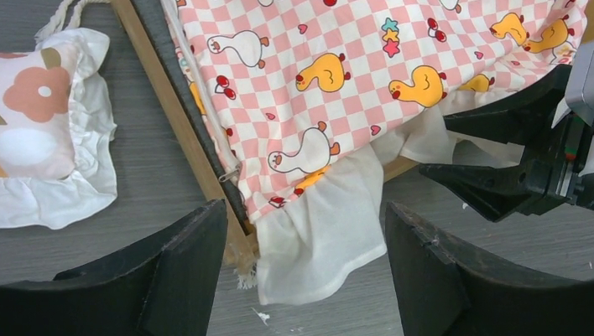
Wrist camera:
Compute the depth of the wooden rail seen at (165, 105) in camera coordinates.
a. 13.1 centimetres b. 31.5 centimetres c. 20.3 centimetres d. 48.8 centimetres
b. 31.5 centimetres
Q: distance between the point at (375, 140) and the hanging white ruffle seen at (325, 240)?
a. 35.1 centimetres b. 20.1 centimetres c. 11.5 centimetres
c. 11.5 centimetres
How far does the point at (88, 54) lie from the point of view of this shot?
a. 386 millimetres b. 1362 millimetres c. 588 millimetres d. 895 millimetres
a. 386 millimetres
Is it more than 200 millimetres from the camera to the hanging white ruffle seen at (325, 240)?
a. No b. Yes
b. Yes
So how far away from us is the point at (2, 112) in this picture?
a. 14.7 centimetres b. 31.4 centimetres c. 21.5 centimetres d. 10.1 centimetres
b. 31.4 centimetres
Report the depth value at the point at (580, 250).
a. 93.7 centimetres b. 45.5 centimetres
b. 45.5 centimetres
